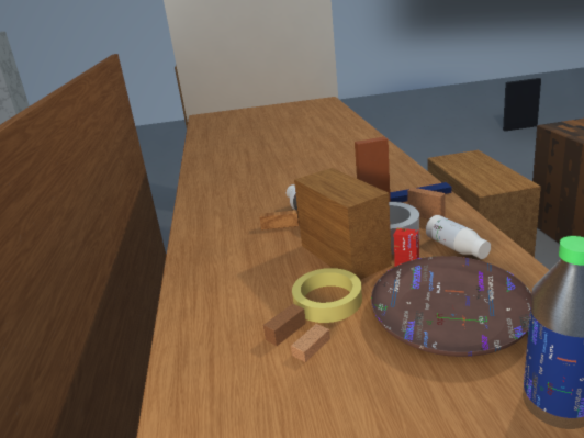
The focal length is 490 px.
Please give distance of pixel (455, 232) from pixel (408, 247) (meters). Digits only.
0.094
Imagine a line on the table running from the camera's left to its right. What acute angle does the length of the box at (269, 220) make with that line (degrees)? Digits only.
0
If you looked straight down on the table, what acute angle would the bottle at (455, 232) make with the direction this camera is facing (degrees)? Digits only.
26
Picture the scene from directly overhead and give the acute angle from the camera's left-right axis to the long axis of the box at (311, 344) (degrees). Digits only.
49
